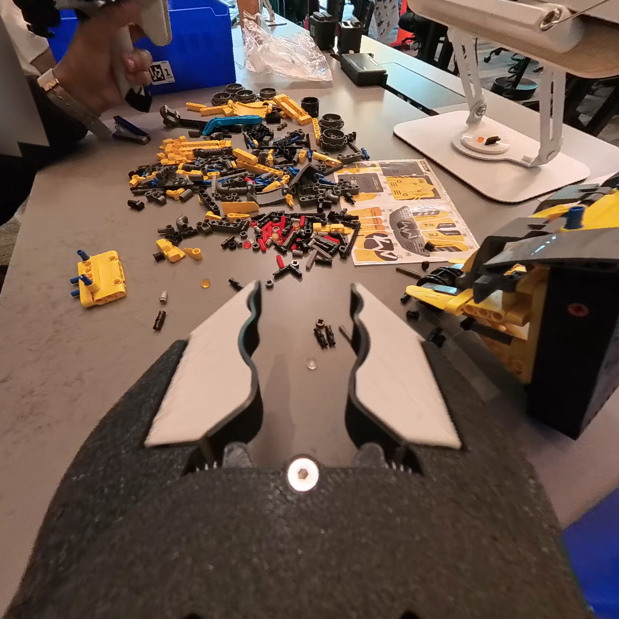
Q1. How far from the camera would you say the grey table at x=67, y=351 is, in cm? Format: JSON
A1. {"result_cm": 19.4}

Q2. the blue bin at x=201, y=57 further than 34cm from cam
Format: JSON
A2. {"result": true}

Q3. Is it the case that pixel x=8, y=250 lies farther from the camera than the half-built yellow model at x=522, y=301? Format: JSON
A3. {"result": true}

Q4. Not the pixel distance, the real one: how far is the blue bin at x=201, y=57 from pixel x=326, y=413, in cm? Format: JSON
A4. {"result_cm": 63.9}

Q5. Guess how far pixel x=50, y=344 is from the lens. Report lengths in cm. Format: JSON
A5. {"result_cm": 19.8}

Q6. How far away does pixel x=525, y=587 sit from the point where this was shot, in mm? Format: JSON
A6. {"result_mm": 39}

